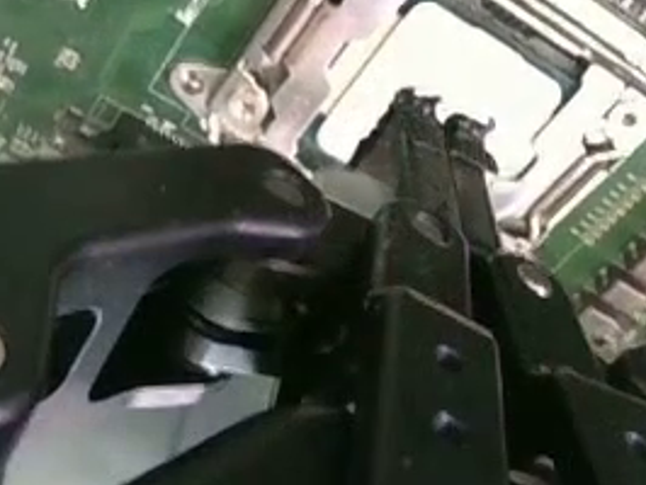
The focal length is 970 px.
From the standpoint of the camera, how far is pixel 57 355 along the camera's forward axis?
0.093 metres

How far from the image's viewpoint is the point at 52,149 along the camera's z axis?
0.230m

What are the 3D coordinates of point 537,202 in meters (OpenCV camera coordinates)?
(0.050, -0.009, 0.221)

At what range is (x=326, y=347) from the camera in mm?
107

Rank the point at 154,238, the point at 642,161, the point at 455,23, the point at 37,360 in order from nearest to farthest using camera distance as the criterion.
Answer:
the point at 37,360
the point at 154,238
the point at 455,23
the point at 642,161

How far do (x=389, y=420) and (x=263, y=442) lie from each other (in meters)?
0.011

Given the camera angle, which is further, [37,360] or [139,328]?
[139,328]

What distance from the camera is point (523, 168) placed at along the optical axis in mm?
215

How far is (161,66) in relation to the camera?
21.4 cm

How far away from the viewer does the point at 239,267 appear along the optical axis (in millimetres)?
106

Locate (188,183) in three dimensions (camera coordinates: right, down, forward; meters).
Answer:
(-0.014, -0.006, 0.103)

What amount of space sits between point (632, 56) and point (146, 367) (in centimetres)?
13.9

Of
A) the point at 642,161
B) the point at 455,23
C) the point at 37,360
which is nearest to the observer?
the point at 37,360

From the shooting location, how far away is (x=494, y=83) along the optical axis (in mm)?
201

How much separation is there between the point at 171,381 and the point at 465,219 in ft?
0.168

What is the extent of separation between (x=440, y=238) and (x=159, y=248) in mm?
44

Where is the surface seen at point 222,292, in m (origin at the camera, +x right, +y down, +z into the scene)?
(-0.011, 0.005, 0.107)

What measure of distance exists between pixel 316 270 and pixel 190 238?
0.77 inches

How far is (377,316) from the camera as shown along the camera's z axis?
0.096m

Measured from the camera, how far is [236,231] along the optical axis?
0.102m

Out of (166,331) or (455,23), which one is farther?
(455,23)

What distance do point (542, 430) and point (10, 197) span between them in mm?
57

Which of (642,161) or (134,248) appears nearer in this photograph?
(134,248)
